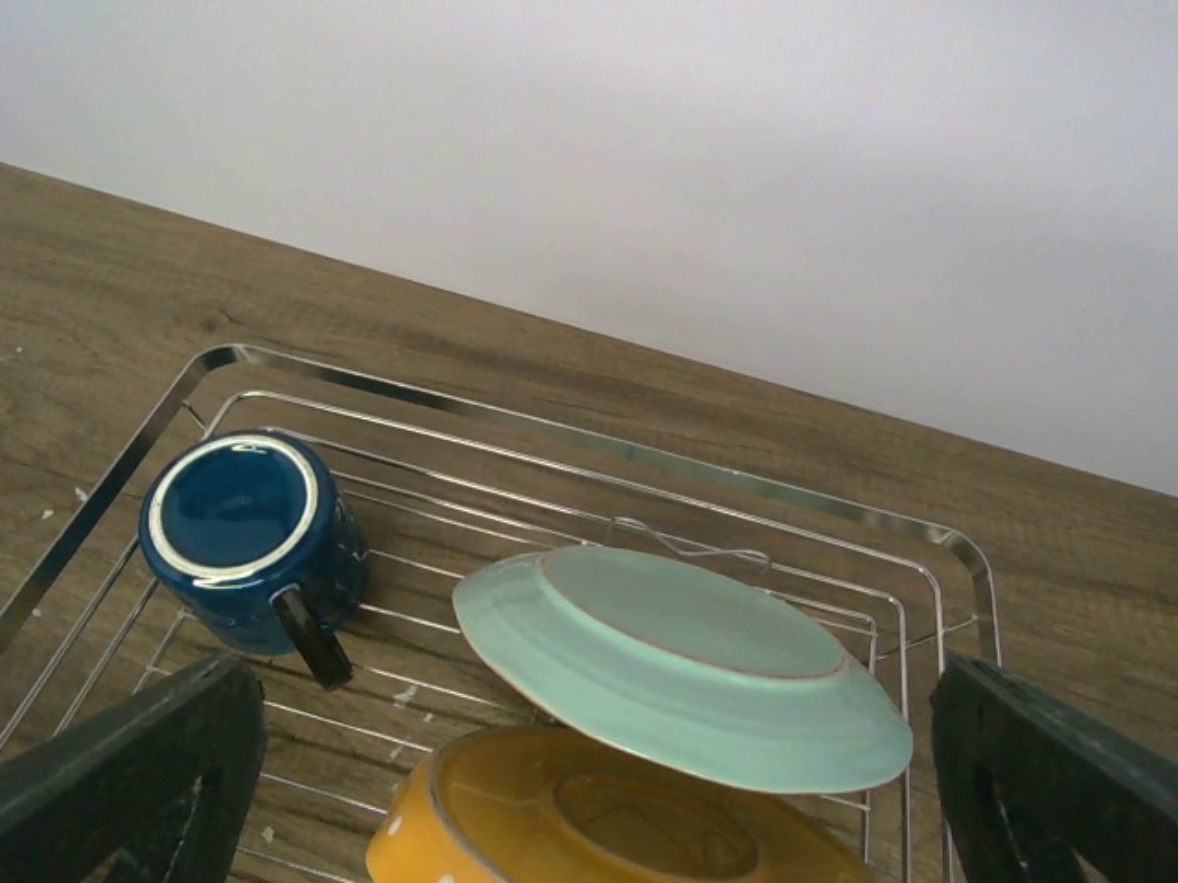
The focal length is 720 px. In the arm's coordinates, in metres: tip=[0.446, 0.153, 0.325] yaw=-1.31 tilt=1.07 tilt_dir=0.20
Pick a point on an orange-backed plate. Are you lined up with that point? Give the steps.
Orange-backed plate: pixel (521, 804)
Going straight down, the gripper lands at: (538, 845)
Offset right in the picture ≈ -0.005 m
Offset up in the picture ≈ 0.015 m
Picture right, in the arm's axes = (cos(yaw), sin(yaw)) = (cos(-1.31), sin(-1.31)) = (0.258, -0.966)
Picture up, in the arm's axes = (-sin(yaw), cos(yaw)) = (0.966, 0.258)
Move = offset right × picture right + offset up × picture up = -0.005 × (0.258, -0.966) + 0.015 × (0.966, 0.258) = (0.013, 0.009) m
New position = tip + move = (0.446, 0.153) + (0.013, 0.009) = (0.459, 0.162) m
Distance to move = √(0.013² + 0.009²) = 0.016 m
Lined up (within 0.02 m)? 0.016 < 0.02, so yes
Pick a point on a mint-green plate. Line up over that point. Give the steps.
Mint-green plate: pixel (659, 657)
Going straight down, the gripper lands at: (538, 845)
Offset right in the picture ≈ 0.038 m
Offset up in the picture ≈ 0.056 m
Picture right, in the arm's axes = (cos(yaw), sin(yaw)) = (cos(-1.31), sin(-1.31)) = (0.258, -0.966)
Picture up, in the arm's axes = (-sin(yaw), cos(yaw)) = (0.966, 0.258)
Move = offset right × picture right + offset up × picture up = 0.038 × (0.258, -0.966) + 0.056 × (0.966, 0.258) = (0.064, -0.022) m
New position = tip + move = (0.446, 0.153) + (0.064, -0.022) = (0.510, 0.131) m
Distance to move = √(0.064² + (-0.022)²) = 0.068 m
Lined up already (within 0.02 m)? 0.068 ≥ 0.02, so no
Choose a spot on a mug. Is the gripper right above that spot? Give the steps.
Mug: pixel (251, 534)
Going straight down, the gripper lands at: (538, 845)
Offset right in the picture ≈ -0.128 m
Offset up in the picture ≈ 0.118 m
Picture right, in the arm's axes = (cos(yaw), sin(yaw)) = (cos(-1.31), sin(-1.31)) = (0.258, -0.966)
Picture up, in the arm's axes = (-sin(yaw), cos(yaw)) = (0.966, 0.258)
Move = offset right × picture right + offset up × picture up = -0.128 × (0.258, -0.966) + 0.118 × (0.966, 0.258) = (0.081, 0.154) m
New position = tip + move = (0.446, 0.153) + (0.081, 0.154) = (0.527, 0.307) m
Distance to move = √(0.081² + 0.154²) = 0.174 m
Lined up (within 0.02 m)? 0.174 ≥ 0.02, so no
